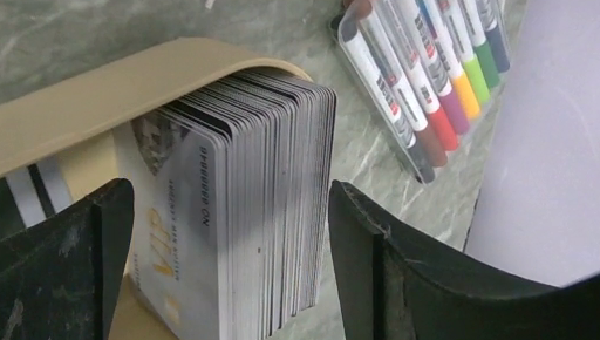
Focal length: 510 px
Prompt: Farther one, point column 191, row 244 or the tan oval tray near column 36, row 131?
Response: Point column 191, row 244

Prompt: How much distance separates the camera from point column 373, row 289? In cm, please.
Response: 10.0 cm

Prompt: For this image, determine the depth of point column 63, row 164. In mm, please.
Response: 160 mm

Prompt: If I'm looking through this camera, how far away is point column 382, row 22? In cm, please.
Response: 23.3 cm

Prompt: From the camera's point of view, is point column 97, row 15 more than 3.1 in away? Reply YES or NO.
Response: YES

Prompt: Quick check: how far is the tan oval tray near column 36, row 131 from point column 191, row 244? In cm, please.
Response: 5.6 cm

